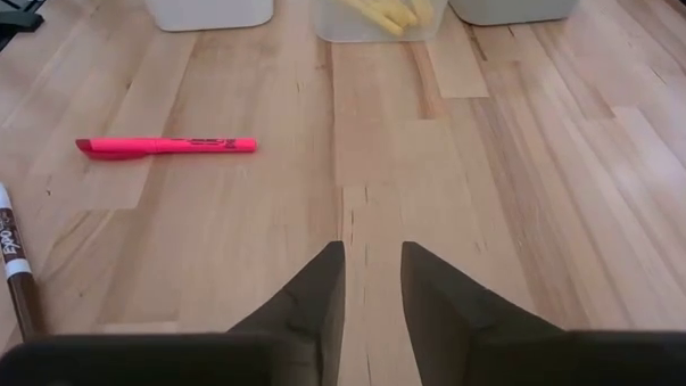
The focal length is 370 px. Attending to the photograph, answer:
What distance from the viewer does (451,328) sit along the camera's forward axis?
0.234ft

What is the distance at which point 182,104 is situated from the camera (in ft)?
1.033

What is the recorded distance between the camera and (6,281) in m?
0.215

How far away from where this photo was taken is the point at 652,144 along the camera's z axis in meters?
0.282

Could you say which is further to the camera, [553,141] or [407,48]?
[407,48]

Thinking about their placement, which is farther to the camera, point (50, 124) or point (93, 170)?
point (50, 124)

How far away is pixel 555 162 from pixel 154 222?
28.7 cm

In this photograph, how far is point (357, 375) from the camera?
0.620 ft

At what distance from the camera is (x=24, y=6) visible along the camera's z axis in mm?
415

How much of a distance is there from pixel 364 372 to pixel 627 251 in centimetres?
18.0

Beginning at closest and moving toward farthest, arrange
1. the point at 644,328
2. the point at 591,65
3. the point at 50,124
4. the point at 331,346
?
the point at 331,346, the point at 644,328, the point at 50,124, the point at 591,65

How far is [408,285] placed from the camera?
0.315 ft

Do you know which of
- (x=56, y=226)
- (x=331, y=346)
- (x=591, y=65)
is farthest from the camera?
(x=591, y=65)

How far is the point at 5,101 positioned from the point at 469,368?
423 millimetres

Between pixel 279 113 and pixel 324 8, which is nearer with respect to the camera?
pixel 279 113

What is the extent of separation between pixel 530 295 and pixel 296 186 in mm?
163

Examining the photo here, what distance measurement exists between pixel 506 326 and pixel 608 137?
0.969ft

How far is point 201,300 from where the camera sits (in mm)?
213

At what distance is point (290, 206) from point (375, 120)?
104mm

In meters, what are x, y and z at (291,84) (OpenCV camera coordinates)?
(-0.045, -0.096, 0.327)

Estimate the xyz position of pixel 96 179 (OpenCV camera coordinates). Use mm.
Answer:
(-181, -10, 267)

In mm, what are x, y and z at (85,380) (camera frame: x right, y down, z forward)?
(-25, 18, 36)

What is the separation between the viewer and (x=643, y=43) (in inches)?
14.19
